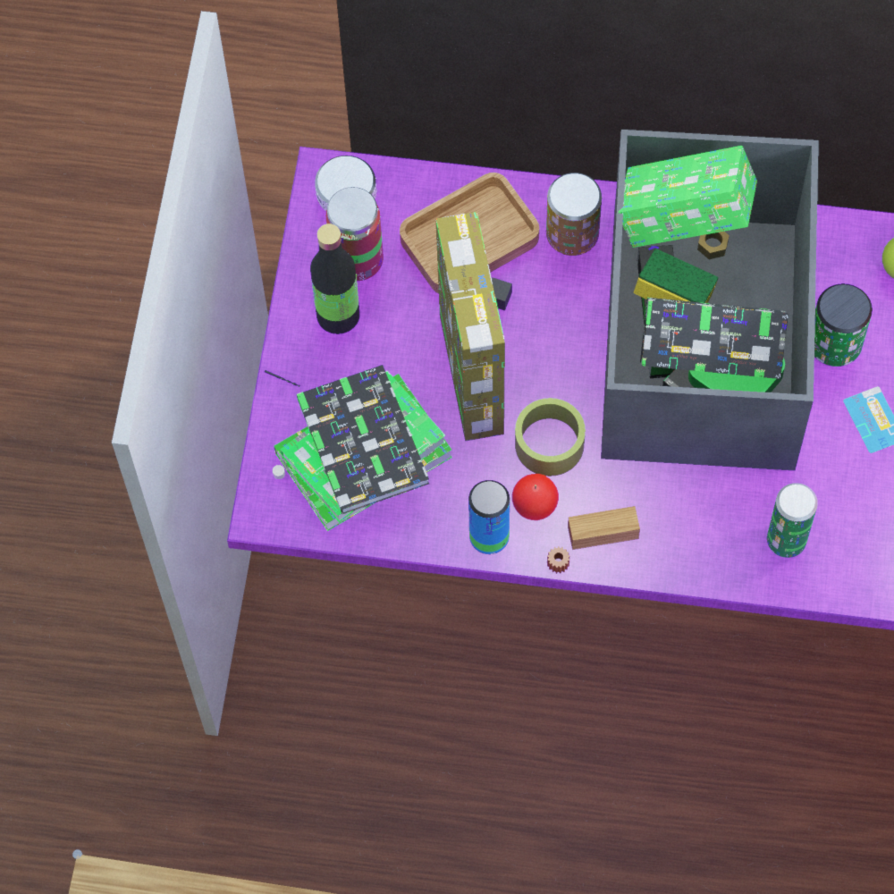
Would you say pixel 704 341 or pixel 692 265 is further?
pixel 692 265

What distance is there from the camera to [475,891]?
13.729ft

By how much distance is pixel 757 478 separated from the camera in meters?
3.54

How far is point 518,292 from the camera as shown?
3.66 meters

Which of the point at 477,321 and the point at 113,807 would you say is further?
the point at 113,807

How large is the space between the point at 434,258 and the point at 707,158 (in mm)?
434

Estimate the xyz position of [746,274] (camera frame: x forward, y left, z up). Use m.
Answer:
(3.662, -0.413, 0.239)

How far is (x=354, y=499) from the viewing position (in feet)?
11.37

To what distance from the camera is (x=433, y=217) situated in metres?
3.71

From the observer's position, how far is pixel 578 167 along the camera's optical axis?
4397 millimetres

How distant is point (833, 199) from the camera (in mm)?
4378

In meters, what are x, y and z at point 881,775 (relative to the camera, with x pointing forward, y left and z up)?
(4.251, -0.697, -0.526)

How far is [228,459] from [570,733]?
2.400 feet

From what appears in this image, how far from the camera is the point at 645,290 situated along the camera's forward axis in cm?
357.2

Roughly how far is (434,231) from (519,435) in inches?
14.01

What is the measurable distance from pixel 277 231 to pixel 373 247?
1.10 metres

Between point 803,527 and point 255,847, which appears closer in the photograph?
point 803,527
